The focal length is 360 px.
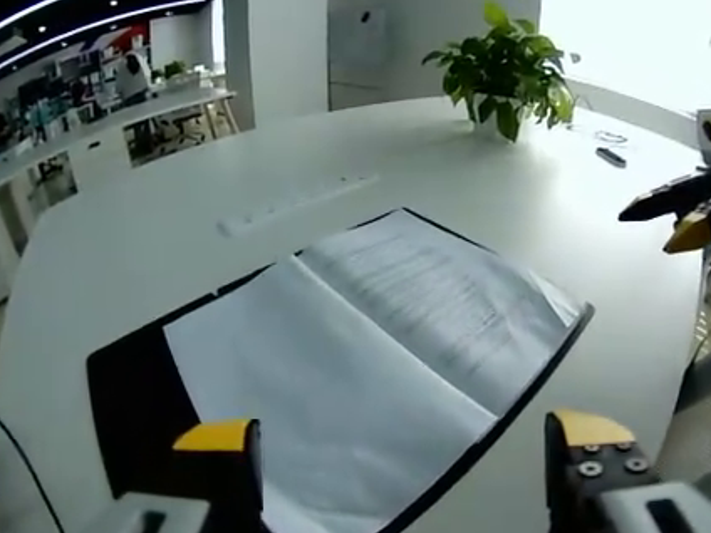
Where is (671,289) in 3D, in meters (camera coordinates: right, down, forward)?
(0.423, 0.035, 0.335)

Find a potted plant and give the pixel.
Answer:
(507,76)

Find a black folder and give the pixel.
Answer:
[138,393]

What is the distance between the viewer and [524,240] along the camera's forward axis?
0.448 meters

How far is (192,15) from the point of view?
5160 mm

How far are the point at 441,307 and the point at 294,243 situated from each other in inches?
8.80

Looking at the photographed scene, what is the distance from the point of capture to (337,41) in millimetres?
3122

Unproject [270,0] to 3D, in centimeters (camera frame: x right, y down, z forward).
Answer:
(-73.6, -203.4, 211.9)

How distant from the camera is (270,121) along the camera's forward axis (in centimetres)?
273.4

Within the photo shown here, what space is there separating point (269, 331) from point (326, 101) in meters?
3.067

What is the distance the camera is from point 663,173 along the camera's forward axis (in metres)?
0.705

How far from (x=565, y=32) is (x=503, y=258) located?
2400mm

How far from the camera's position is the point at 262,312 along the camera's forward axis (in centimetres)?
35.7

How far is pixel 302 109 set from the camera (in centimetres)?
286.9

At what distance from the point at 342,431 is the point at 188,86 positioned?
453.5 centimetres

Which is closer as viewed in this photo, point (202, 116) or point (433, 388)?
point (433, 388)

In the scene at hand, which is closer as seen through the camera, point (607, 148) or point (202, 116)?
point (607, 148)

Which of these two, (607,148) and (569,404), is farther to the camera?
(607,148)

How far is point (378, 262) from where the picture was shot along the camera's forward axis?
1.337 feet
